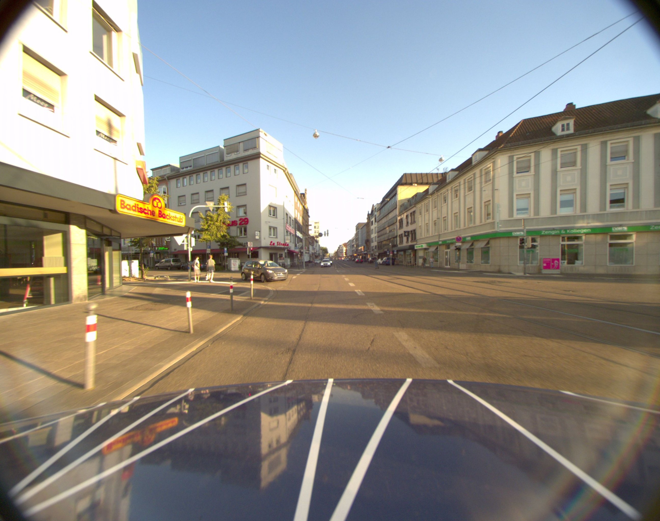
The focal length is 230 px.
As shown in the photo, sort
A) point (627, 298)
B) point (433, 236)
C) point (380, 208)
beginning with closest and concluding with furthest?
point (627, 298)
point (433, 236)
point (380, 208)

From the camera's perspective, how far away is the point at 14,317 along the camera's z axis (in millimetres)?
5528

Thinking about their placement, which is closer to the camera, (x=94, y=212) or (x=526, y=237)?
(x=94, y=212)

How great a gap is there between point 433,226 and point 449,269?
9878 millimetres

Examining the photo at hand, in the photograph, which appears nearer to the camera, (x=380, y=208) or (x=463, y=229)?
(x=463, y=229)

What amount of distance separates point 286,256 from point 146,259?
28.4 meters

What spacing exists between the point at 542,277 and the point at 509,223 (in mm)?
5841

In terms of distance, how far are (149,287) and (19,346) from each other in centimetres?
943

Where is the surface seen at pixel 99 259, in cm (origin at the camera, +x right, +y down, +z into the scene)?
(-860, -12, 862)

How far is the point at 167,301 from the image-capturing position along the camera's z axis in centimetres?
838

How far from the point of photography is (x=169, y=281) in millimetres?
17529

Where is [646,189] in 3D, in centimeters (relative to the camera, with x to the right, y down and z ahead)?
(2383, -556, 1749)

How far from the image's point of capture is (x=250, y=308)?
7.67 m

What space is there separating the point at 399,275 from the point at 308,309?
13693 mm

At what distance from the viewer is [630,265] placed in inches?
703

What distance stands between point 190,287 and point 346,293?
905 cm

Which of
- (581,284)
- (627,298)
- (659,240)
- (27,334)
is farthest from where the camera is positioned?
(659,240)

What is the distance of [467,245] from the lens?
25.7 m

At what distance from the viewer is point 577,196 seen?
19076mm

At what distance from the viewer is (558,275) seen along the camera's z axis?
59.3 feet

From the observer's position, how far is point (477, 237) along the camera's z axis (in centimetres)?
2382

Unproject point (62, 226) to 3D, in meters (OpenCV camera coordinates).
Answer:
(-7.55, -1.04, 6.51)

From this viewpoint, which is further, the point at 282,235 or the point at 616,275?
the point at 282,235
